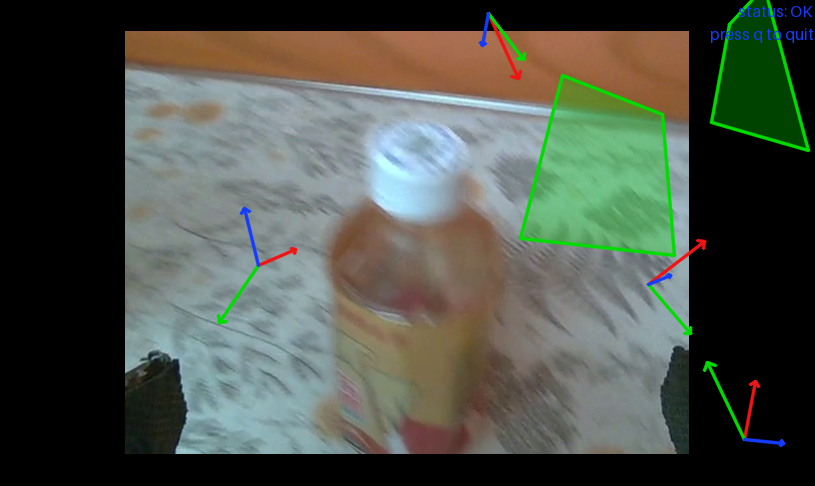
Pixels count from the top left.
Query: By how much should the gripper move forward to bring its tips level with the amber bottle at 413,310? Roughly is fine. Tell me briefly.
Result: Estimated 6 cm.
